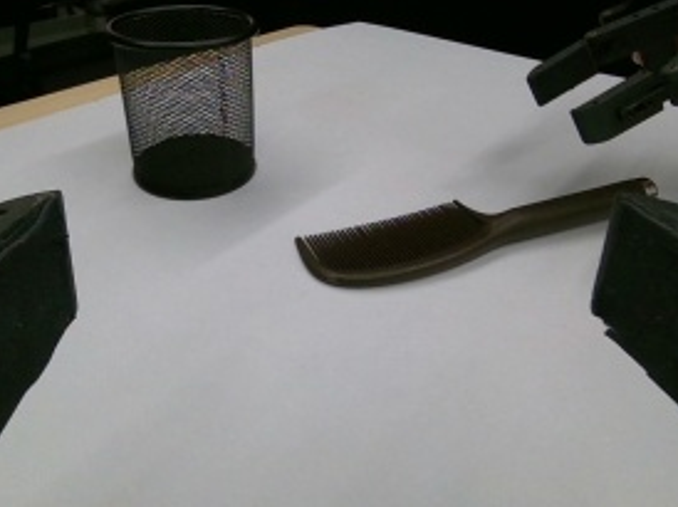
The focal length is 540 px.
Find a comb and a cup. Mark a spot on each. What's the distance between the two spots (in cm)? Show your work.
Comb: pixel (402, 248), depth: about 29.1 cm
Cup: pixel (181, 55), depth: about 28.6 cm
Gap across the image: about 15.7 cm
Depth gap = 29.1 - 28.6 = 0.5 cm
Total distance = sqrt(gap across the image^2 + depth gap^2) = sqrt(15.7^2 + 0.5^2) = 15.7 cm
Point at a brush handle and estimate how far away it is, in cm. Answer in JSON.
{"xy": [570, 211], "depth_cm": 31.2}
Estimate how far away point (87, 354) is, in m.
0.232
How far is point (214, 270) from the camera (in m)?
0.281
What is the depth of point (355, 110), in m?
0.465
